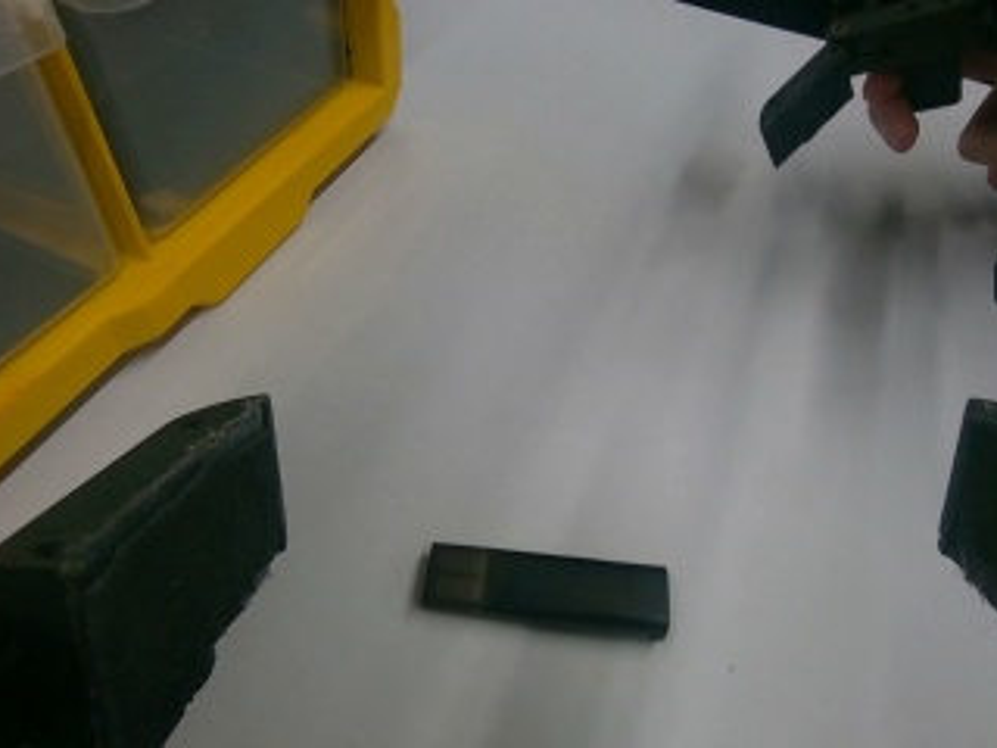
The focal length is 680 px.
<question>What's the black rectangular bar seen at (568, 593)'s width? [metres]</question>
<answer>0.016 metres.</answer>
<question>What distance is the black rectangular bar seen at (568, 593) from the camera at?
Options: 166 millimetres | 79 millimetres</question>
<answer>166 millimetres</answer>
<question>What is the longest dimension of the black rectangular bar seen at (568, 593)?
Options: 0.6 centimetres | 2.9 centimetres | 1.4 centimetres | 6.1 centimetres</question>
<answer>6.1 centimetres</answer>
